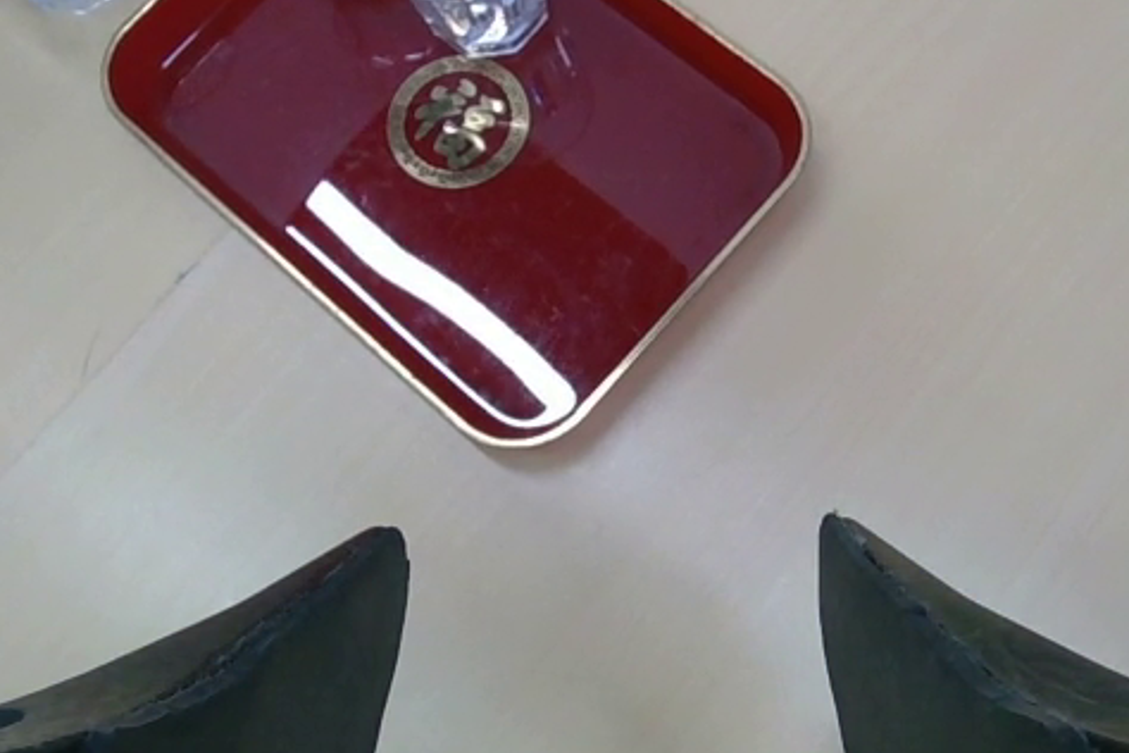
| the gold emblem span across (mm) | 55 |
